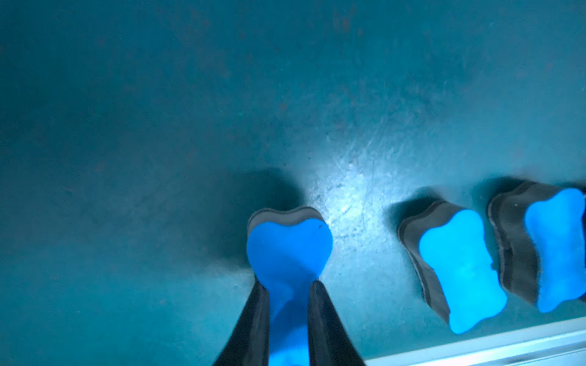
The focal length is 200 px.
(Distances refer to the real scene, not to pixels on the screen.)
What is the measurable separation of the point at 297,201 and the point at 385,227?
5.8cm

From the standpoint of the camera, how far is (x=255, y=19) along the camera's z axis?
0.323 ft

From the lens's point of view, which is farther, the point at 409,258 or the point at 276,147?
the point at 409,258

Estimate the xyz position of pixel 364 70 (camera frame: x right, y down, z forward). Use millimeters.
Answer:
(39, -52, 107)

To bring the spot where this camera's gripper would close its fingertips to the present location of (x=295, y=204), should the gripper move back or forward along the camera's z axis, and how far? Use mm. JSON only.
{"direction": "forward", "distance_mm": 23}

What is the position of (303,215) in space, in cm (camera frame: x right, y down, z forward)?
(0.6, 1.5, 8.8)

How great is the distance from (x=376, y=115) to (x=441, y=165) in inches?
1.97

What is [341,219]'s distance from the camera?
123mm

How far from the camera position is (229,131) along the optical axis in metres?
0.11

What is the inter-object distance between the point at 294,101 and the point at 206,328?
0.461ft

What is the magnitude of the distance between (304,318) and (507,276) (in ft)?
0.51

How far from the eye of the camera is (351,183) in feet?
0.39

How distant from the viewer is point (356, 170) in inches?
4.63

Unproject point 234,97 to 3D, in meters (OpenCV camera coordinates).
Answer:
(-0.028, -0.038, 0.104)

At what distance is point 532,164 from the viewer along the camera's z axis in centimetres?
12.7

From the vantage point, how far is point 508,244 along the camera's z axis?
12.8cm

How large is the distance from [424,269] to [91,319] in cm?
20.1

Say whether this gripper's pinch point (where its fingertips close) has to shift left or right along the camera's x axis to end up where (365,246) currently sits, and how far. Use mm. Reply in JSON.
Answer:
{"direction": "right", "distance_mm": 47}

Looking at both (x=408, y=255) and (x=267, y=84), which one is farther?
(x=408, y=255)

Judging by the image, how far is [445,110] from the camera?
115 mm

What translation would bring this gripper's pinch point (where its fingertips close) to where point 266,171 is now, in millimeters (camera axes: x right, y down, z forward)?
(-13, -53, 18)

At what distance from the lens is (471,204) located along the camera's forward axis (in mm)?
128

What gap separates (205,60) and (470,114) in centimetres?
14.6

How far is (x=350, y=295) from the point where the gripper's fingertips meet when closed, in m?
0.06

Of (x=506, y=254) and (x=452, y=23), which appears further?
(x=506, y=254)
